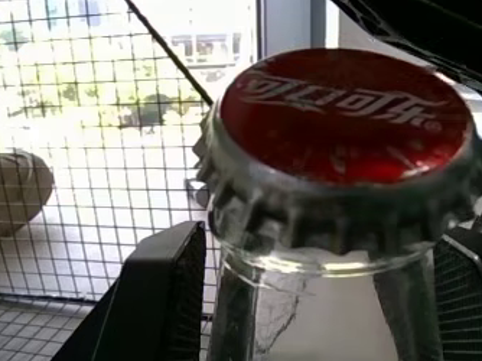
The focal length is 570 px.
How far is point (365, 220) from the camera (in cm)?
6.6
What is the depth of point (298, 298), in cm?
7.4
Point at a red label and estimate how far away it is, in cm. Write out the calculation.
Location: (323, 116)
Endpoints: (220, 116), (469, 116)
Size in the image = 469 − 220 = 249 px
Physical size ≈ 3.3 cm
Distance = focal length × physical size ÷ size in the image = 570 × 3.3 ÷ 249 = 7.6 cm
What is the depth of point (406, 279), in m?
0.074
